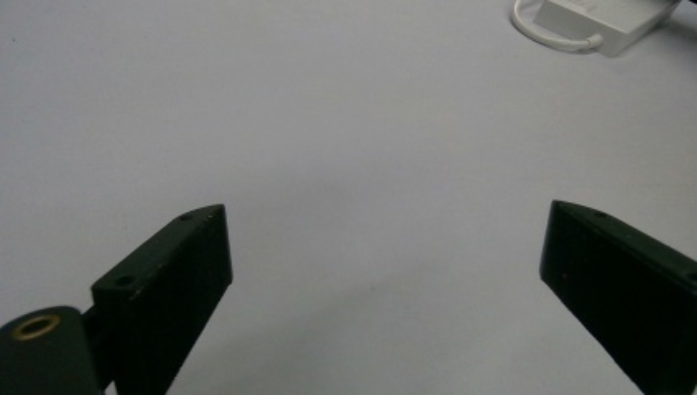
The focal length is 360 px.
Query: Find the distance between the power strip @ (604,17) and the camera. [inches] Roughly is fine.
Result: Approximately 13 inches
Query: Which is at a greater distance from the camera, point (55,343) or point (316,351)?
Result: Point (316,351)
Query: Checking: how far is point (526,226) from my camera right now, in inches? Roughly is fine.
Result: Approximately 7 inches
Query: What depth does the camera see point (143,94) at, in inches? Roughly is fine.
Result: Approximately 8 inches
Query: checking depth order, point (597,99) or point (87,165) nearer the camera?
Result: Point (87,165)
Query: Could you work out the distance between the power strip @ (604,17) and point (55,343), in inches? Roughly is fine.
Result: Approximately 18 inches
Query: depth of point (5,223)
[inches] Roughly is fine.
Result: Approximately 6 inches
